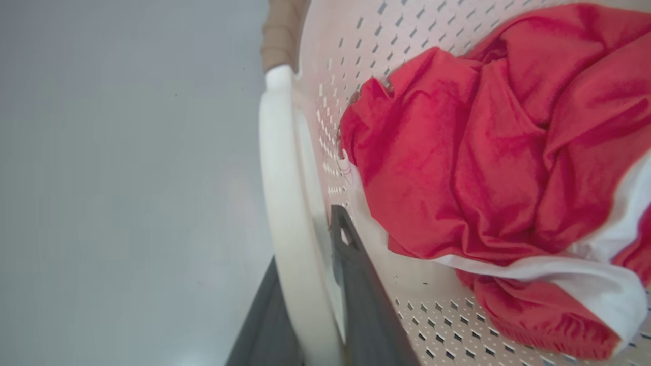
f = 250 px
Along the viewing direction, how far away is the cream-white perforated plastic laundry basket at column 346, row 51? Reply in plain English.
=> 13.2 centimeters.
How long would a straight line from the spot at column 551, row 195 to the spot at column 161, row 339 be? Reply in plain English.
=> approx 32.3 centimeters
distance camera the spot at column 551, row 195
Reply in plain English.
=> It's roughly 14.2 centimeters from the lens.
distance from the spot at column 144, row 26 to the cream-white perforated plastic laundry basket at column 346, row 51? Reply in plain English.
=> They're about 20.7 centimeters apart.
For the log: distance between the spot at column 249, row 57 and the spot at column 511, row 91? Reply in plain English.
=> I'd say 19.2 centimeters.
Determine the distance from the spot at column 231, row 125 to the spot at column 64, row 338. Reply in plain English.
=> It's about 26.4 centimeters.
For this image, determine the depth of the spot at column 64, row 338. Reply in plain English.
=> 22.3 centimeters or so.
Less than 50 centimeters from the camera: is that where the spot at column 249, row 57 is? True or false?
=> True.
